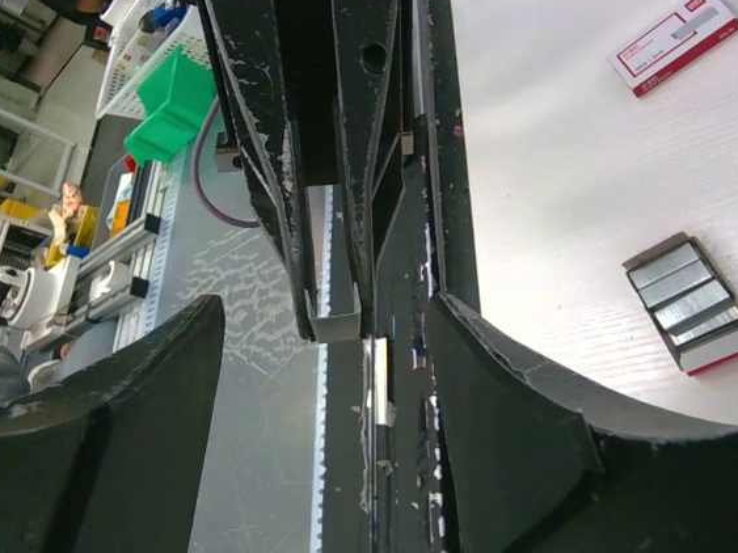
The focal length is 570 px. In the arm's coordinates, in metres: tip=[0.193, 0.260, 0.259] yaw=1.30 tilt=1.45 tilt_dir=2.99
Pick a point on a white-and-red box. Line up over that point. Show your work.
White-and-red box: pixel (698, 22)
Spot straight below the gripper: (358, 318)
Offset right in the picture: about 0.097 m
Offset up in the picture: about 0.237 m
Picture right, in the arm's axes = (cos(yaw), sin(yaw)) = (cos(1.30), sin(1.30)) = (0.267, 0.964)
Picture up, in the arm's axes = (-sin(yaw), cos(yaw)) = (-0.964, 0.267)
Move = offset right * picture right + offset up * picture up = 0.097 * (0.267, 0.964) + 0.237 * (-0.964, 0.267) = (-0.203, 0.157) m
Target = tip + move = (0.193, 0.260) + (-0.203, 0.157) = (-0.010, 0.417) m
Length of the move = sqrt((-0.203)^2 + 0.157^2) = 0.257 m
Already lined up (within 0.02 m)? 0.257 >= 0.02, so no
